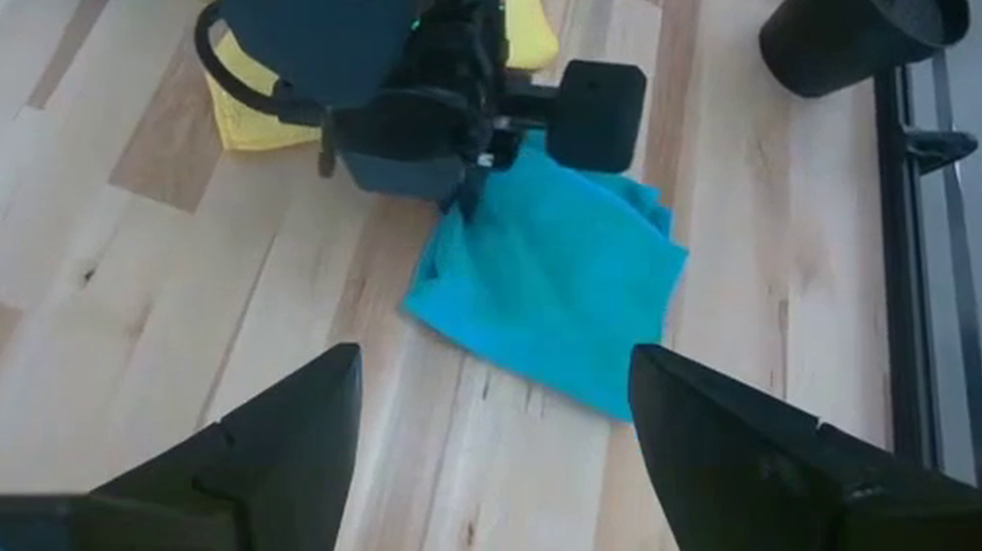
(1) How much lateral travel brings the tool tip in line with the yellow towel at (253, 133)? Round it. Answer in a sentence.
Solution: My estimate is 11 cm left.
(2) If the hand keeps moving straight where it points, how far until the fingertips are level with the yellow towel? Round it. Answer in a sentence.
Solution: It's 26 cm.
